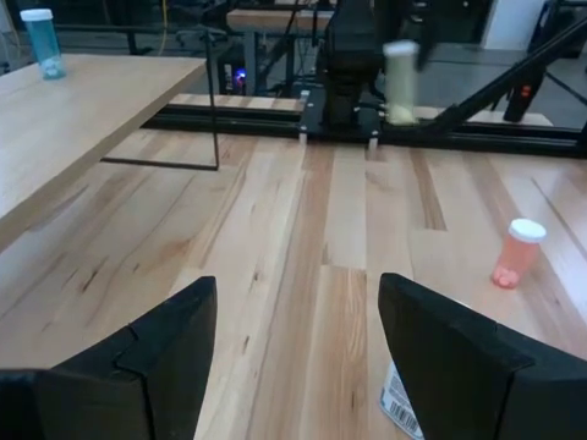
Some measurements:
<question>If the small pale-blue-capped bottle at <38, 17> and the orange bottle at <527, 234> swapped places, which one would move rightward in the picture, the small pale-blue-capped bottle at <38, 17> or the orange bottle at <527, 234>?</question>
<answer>the small pale-blue-capped bottle</answer>
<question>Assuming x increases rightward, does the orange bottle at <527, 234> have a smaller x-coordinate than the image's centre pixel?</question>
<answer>no</answer>
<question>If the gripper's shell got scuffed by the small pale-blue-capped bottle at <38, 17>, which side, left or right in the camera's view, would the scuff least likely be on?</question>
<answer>right</answer>
